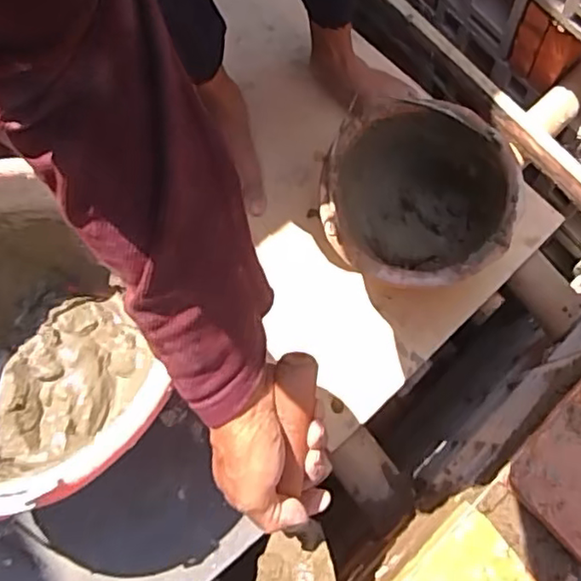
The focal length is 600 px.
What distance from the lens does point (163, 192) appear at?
340mm

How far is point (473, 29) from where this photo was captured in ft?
3.57

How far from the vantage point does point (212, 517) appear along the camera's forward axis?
1.905 feet

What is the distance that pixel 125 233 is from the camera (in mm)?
352

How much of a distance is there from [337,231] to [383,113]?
17.9 centimetres

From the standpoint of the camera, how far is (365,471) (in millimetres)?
839

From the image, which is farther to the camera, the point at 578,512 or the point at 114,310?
the point at 114,310

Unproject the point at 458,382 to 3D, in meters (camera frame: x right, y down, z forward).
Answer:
(0.480, 0.240, 1.694)

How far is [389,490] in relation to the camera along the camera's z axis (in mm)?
818

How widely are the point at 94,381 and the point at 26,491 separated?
0.17 metres

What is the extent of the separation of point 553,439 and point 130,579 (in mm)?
364

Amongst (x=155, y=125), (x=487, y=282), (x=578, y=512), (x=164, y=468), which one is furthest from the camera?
(x=487, y=282)

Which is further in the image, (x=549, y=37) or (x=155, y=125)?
(x=549, y=37)

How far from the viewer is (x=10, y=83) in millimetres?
280

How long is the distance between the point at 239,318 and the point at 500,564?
10.92 inches

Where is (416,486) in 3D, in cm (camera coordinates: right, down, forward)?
(17.4, 24.7, 83.9)

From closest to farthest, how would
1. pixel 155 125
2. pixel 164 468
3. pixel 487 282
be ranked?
pixel 155 125 → pixel 164 468 → pixel 487 282

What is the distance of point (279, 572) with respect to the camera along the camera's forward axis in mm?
547

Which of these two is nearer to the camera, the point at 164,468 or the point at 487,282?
the point at 164,468

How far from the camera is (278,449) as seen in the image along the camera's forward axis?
1.487 ft

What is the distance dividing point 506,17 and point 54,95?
36.95 inches

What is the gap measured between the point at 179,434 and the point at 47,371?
0.415 ft

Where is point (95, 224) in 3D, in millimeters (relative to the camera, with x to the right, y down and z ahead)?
(-103, -41, 353)
